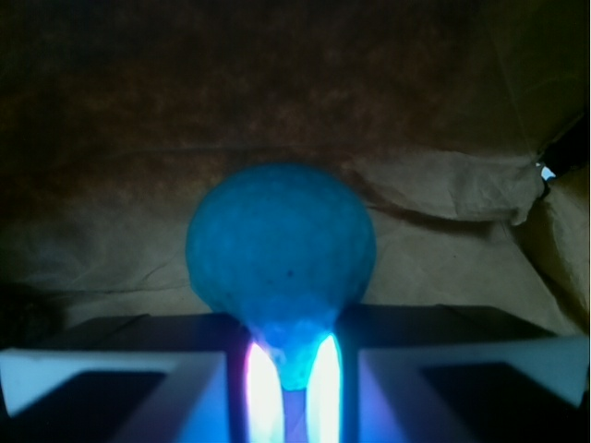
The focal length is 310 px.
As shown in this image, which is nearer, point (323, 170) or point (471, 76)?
point (471, 76)

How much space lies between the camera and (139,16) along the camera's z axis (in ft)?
0.139

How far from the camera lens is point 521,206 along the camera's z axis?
0.068 m

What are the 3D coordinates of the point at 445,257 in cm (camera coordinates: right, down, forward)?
(4.4, 0.8, 8.0)

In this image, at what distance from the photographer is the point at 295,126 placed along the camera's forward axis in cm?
6.8

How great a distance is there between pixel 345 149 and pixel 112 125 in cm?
5.2

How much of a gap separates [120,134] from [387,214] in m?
0.070

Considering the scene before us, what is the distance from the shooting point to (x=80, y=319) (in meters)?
0.068

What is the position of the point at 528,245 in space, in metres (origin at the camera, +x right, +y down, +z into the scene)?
(0.068, 0.005, 0.079)

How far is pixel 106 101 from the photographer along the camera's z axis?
55 millimetres

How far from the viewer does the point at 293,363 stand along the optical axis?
64 millimetres

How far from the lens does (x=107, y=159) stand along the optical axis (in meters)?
0.067

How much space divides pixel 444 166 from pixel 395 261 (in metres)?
0.027

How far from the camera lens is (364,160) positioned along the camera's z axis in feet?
0.251

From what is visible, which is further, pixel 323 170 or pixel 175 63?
pixel 323 170

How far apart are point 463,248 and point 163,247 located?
8.0 cm

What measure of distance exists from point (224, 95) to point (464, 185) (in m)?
0.061

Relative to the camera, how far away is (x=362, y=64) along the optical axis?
0.184ft

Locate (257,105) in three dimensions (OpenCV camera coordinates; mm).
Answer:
(-5, -25, 64)

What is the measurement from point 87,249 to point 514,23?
0.096m
